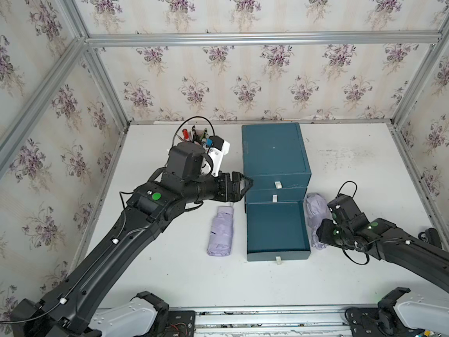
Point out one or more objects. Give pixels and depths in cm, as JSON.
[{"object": "aluminium rail beam", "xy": [300, 326], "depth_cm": 76.1}]
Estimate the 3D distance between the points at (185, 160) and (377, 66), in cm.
87.8
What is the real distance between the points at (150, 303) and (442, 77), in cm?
114.3
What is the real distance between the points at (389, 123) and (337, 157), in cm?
35.2
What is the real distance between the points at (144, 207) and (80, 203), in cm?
61.4
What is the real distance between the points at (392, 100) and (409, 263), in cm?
83.8
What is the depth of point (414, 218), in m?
0.96
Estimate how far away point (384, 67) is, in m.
1.09
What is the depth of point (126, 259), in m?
0.46
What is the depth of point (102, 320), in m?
0.50
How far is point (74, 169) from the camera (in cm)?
93.7
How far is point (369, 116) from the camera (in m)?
1.28
